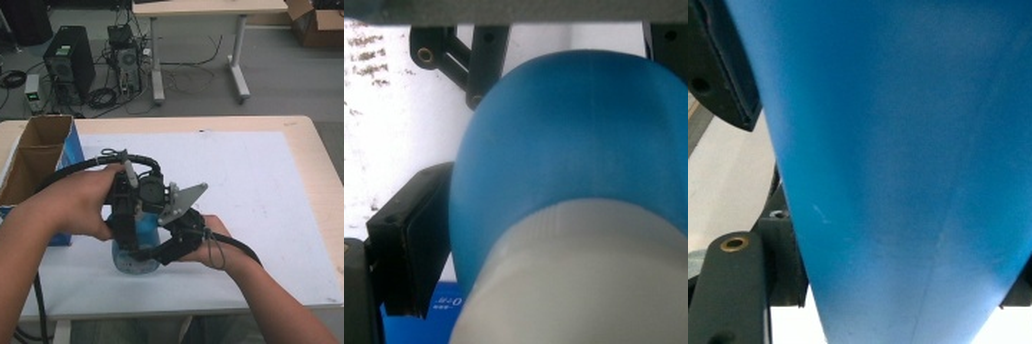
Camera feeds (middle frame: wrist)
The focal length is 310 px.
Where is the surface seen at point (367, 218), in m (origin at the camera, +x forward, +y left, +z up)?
(0.304, 0.141, -0.045)

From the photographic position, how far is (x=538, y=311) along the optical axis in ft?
0.137

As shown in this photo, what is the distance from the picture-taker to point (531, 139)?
6.5cm

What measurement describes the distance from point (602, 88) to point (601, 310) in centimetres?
4.7

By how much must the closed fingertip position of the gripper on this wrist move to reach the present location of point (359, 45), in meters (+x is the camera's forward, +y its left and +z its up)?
(0.141, 0.140, 0.109)

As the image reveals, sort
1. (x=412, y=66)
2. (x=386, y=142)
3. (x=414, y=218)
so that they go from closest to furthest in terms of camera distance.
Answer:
(x=414, y=218) < (x=412, y=66) < (x=386, y=142)

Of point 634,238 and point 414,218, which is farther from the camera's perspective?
point 414,218

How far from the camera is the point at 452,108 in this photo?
261mm

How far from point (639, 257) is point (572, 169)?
0.073 ft

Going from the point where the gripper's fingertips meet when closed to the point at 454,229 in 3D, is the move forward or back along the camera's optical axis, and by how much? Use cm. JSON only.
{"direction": "back", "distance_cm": 3.6}

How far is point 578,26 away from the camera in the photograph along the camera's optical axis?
23.1 centimetres

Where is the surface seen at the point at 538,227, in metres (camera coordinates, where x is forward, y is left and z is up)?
(0.054, -0.004, -0.010)

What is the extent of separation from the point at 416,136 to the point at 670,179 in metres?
0.243

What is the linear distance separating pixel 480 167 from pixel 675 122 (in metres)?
0.044

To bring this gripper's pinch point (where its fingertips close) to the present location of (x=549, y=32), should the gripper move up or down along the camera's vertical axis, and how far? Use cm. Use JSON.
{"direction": "up", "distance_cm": 11.4}

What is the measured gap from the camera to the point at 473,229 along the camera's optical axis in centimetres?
7.1

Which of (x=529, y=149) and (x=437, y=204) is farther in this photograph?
(x=437, y=204)

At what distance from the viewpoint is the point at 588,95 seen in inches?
2.66

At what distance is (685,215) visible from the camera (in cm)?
6.2

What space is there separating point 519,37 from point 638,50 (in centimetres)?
9.1

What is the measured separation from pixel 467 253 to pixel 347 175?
26.2 cm

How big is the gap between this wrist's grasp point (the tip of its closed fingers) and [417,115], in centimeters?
19.0

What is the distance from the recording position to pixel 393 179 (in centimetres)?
28.8

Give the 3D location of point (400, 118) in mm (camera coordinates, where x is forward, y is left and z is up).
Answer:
(269, 98, 46)

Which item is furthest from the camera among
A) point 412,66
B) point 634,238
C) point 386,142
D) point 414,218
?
point 386,142

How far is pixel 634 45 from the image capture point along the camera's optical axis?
23.1cm
